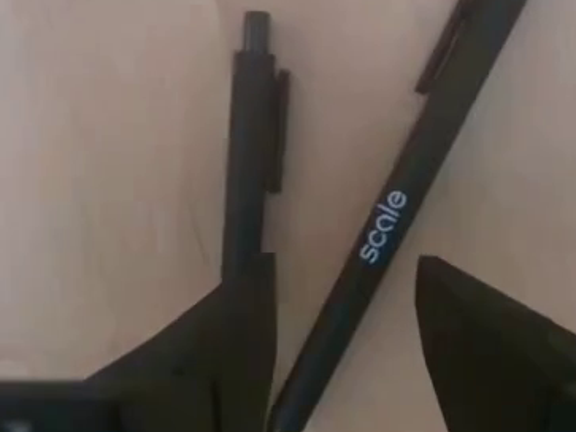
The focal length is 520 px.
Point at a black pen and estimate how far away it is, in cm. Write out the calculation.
Location: (261, 86)
Edges: (229, 144), (283, 148)
Span in the image = √((283 − 229)² + (148 − 144)²) = 54 px
Actual span ≈ 1.3 cm
Distance from the camera = focal length × actual span / span in the image = 520 × 1.3 / 54 = 12.5 cm
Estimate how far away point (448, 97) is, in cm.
12.1
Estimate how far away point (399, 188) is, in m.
0.12
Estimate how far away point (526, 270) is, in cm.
13.0
